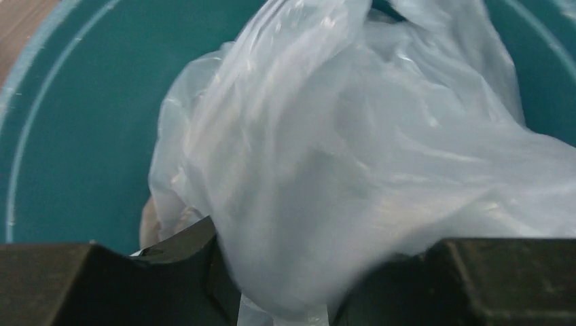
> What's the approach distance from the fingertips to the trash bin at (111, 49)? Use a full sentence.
Measured along the approach axis, the fingertips are short of the trash bin at (111, 49) by 39 millimetres.
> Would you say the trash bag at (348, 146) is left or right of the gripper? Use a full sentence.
To bring the tool in line with the trash bag at (348, 146), nudge it right.
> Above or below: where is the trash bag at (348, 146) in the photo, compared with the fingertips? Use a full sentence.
The trash bag at (348, 146) appears above the fingertips in the photo.
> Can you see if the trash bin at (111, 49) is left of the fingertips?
yes
